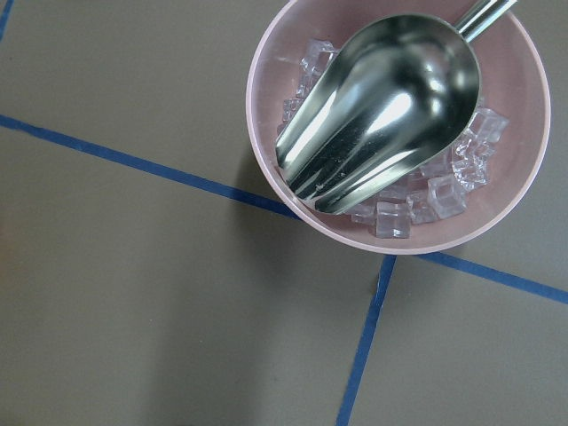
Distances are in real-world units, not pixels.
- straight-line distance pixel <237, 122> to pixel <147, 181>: 95 millimetres.
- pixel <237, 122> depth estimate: 366 millimetres.
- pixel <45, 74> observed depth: 372 millimetres.
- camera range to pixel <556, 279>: 351 millimetres.
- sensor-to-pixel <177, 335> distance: 348 millimetres.
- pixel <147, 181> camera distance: 362 millimetres.
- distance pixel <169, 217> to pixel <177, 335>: 100 millimetres.
